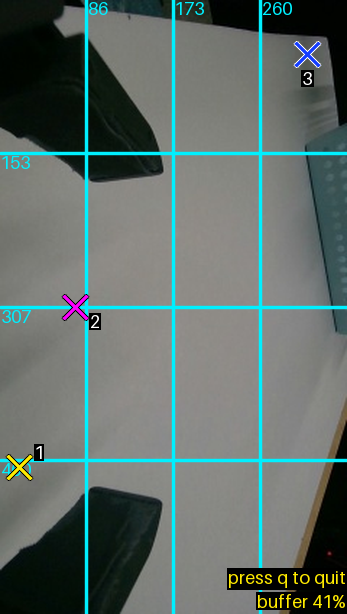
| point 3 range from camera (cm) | 37.1 |
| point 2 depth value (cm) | 15.2 |
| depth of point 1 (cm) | 13.1 |
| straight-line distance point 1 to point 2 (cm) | 7.2 |
